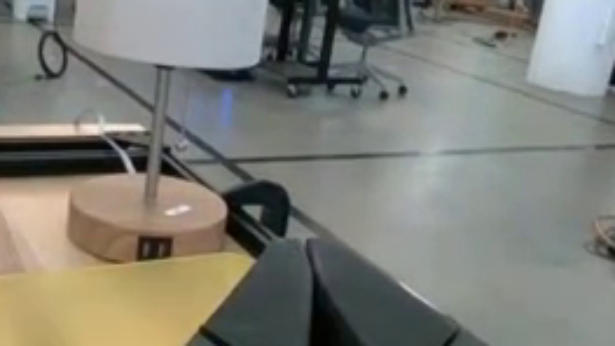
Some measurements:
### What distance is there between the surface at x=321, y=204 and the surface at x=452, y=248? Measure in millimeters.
570 mm

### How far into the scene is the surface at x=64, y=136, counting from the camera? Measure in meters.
0.861 m

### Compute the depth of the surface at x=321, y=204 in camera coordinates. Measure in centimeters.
325.2 cm

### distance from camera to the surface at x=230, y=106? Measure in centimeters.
451.1 cm

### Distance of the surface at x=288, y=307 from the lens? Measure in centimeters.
8.2 cm

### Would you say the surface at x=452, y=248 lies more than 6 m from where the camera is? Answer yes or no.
no

